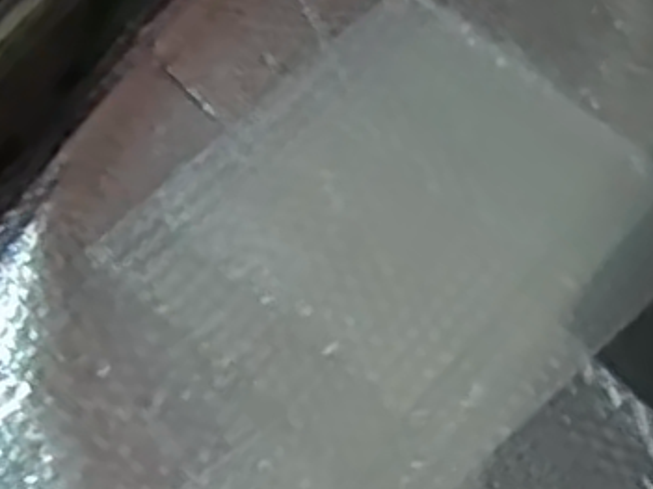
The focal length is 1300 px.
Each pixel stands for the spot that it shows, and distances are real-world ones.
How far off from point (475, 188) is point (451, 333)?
103 mm

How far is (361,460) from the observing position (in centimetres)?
69.5

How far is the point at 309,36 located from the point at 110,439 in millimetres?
296

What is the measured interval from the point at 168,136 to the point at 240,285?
0.351ft

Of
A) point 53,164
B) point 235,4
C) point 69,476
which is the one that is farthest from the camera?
point 235,4

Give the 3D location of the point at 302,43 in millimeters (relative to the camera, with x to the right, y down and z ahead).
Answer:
(-15, -127, 828)

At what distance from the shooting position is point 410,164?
790 mm

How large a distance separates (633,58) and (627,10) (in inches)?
1.50

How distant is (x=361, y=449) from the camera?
698 mm

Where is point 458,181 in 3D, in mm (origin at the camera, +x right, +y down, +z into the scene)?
(80, -38, 790)

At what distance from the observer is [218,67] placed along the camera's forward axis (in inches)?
31.44

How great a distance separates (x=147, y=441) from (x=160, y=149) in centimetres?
17.4

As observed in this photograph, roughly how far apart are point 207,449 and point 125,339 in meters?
0.074

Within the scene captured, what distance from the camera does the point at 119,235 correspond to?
73.1 centimetres

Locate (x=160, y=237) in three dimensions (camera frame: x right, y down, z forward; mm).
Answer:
(-93, -4, 733)

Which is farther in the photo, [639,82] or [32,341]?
[639,82]

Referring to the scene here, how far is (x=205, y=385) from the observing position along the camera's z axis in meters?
0.703

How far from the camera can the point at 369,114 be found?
80.9 cm

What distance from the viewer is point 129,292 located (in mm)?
715

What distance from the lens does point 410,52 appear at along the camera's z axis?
0.841 meters

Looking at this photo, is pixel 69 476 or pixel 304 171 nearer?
pixel 69 476

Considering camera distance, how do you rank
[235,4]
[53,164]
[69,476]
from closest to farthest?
[69,476]
[53,164]
[235,4]

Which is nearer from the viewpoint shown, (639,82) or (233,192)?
(233,192)
